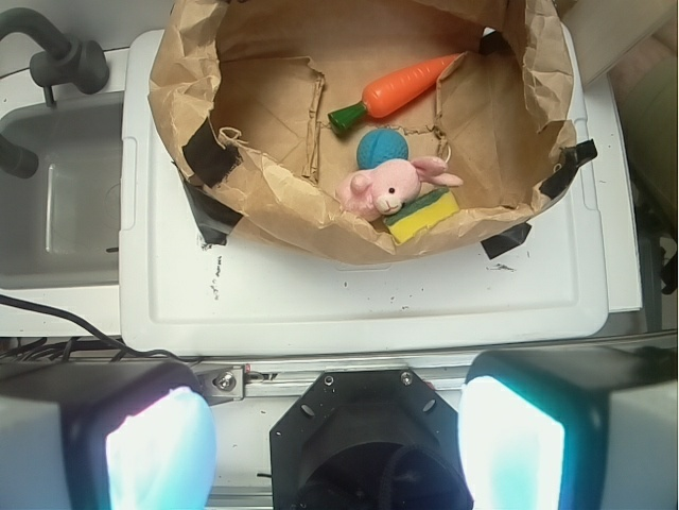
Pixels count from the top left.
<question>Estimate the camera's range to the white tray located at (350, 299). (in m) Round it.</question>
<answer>0.29m, roughly.</answer>
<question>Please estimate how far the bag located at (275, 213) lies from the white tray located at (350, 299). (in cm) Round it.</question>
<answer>About 14cm, straight-line.</answer>
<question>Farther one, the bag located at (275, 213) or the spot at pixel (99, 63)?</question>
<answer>The spot at pixel (99, 63), by depth.</answer>
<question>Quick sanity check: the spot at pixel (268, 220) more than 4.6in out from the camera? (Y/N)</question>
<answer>Y</answer>
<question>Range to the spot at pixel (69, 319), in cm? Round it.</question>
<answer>It's about 30cm away.</answer>
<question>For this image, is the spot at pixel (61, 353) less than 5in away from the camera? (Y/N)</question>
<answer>N</answer>
